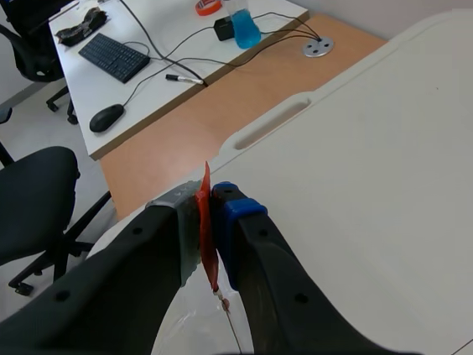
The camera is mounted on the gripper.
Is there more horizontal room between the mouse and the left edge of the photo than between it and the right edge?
No

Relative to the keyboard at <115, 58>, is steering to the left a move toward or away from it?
Toward

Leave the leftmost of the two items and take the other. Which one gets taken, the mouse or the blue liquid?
The blue liquid

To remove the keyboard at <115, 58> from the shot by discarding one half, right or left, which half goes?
Left

